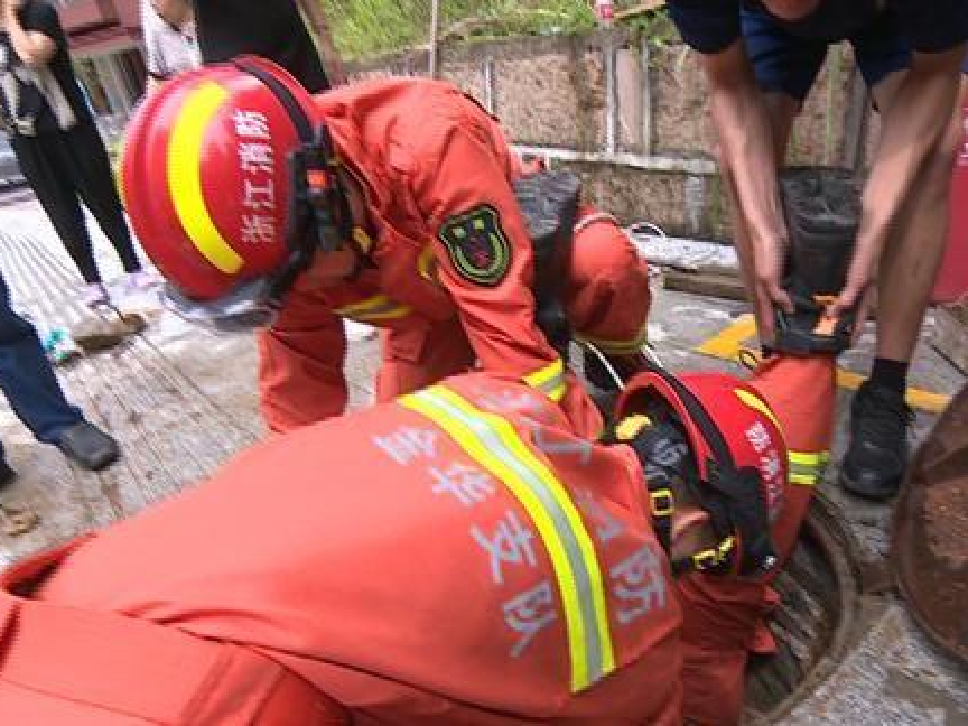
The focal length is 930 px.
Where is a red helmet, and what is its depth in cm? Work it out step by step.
Position in the image: (231, 180)
Edges: (218, 66), (247, 287)
Span in the image = √((247 − 218)² + (287 − 66)²) = 223 px
Real span ≈ 26.9 cm
Distance = focal length × real span ÷ span in the image = 930 × 26.9 ÷ 223 = 112.2 cm
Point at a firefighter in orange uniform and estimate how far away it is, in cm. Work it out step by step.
Position in the image: (361, 236)
Edges: (128, 146), (644, 339)
Span in the image = √((644 − 128)² + (339 − 146)²) = 551 px
Real span ≈ 74.5 cm
Distance = focal length × real span ÷ span in the image = 930 × 74.5 ÷ 551 = 125.7 cm
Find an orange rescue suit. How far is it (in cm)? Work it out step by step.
Position in the image: (444, 263)
Edges: (296, 290), (646, 285)
Span in the image = √((646 − 296)² + (290 − 285)²) = 350 px
Real span ≈ 50.5 cm
Distance = focal length × real span ÷ span in the image = 930 × 50.5 ÷ 350 = 134.2 cm
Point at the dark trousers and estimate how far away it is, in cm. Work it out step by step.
Position in the image: (70, 184)
Edges: (48, 135), (126, 270)
Span in the image = √((126 − 48)² + (270 − 135)²) = 156 px
Real span ≈ 44.9 cm
Distance = focal length × real span ÷ span in the image = 930 × 44.9 ÷ 156 = 267.7 cm
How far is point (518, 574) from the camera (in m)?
0.732
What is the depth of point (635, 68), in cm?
255.9
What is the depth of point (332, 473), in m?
0.716
